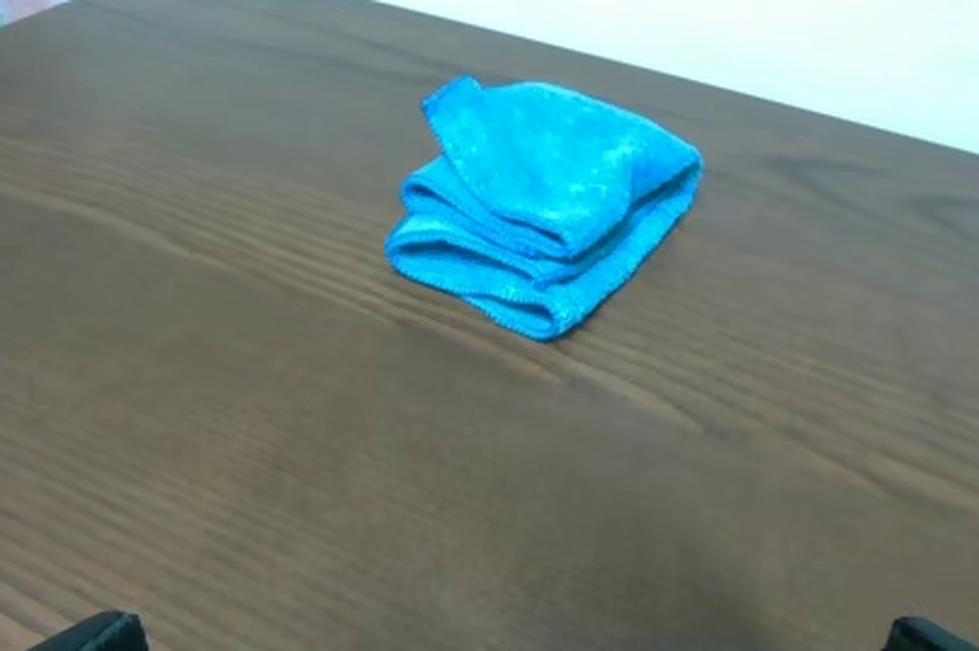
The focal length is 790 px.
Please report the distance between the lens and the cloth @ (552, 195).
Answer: approximately 14.7 in
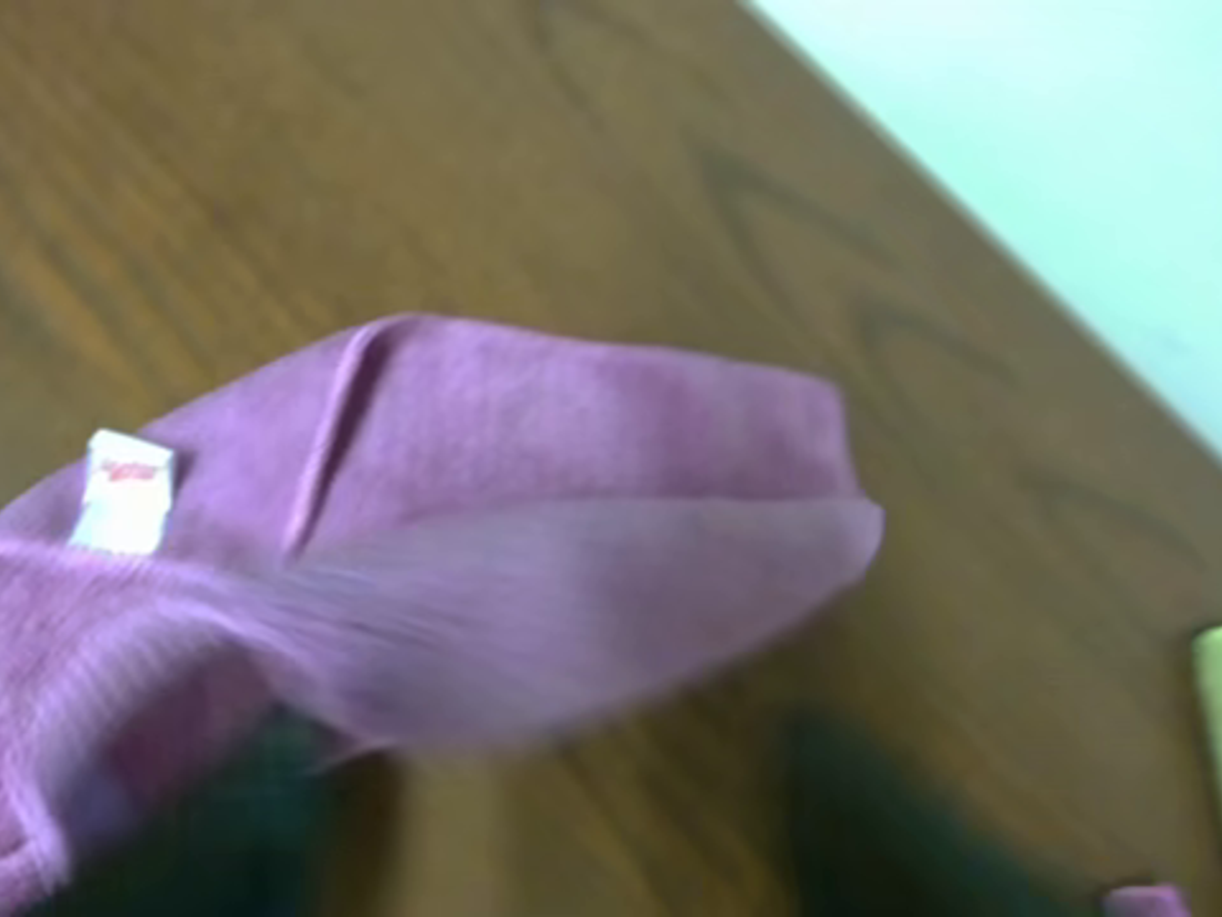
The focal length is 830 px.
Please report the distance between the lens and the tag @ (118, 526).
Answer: approximately 8.8 in
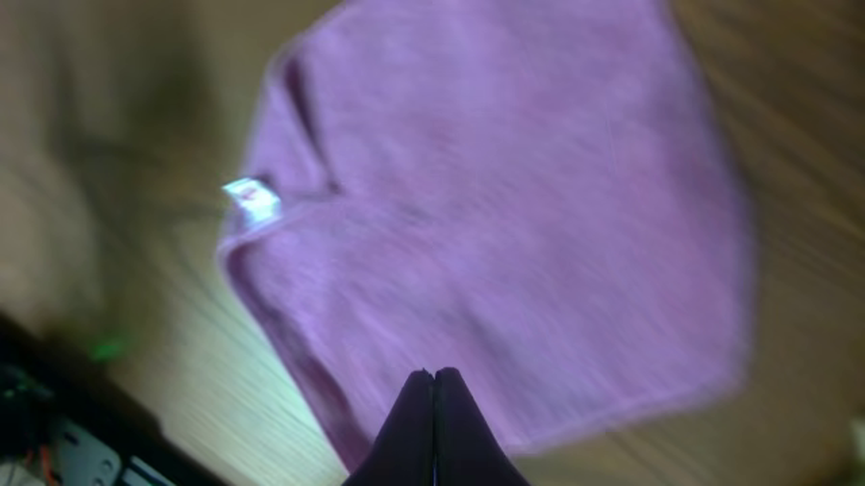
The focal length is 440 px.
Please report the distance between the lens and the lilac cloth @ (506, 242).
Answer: approximately 10.5 in
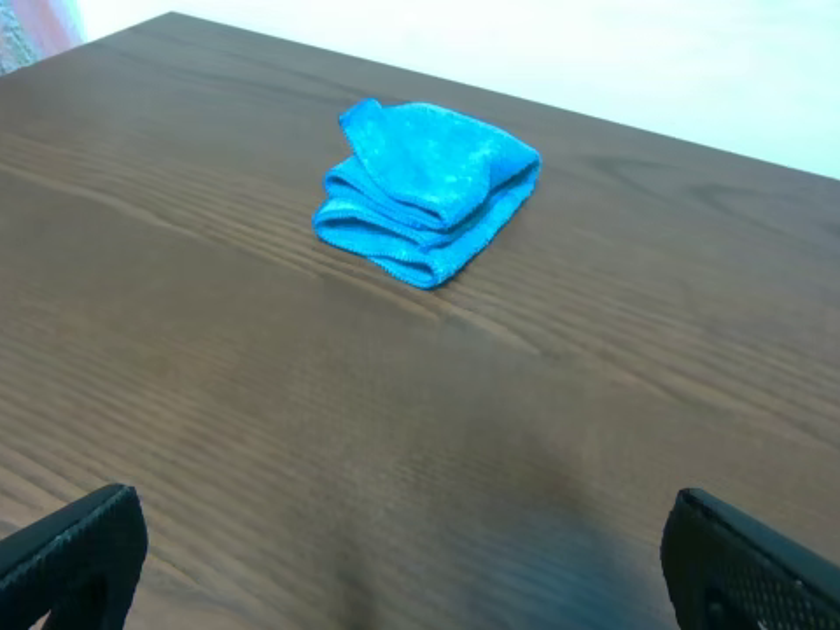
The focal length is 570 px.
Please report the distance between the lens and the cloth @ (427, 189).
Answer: approximately 14.5 in
